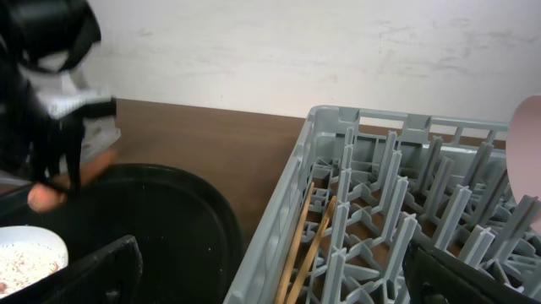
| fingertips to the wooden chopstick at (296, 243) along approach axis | 14.7 cm |
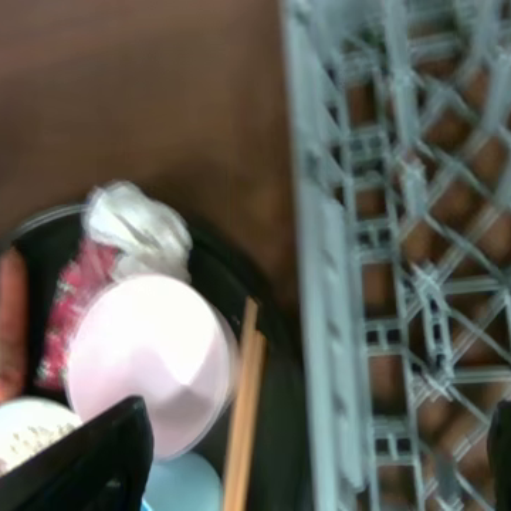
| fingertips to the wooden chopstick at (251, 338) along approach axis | 20.1 cm |
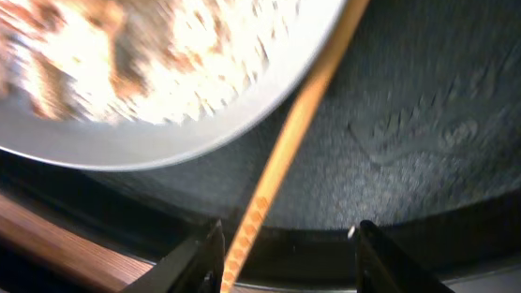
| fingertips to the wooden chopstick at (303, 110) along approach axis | 3.2 cm |
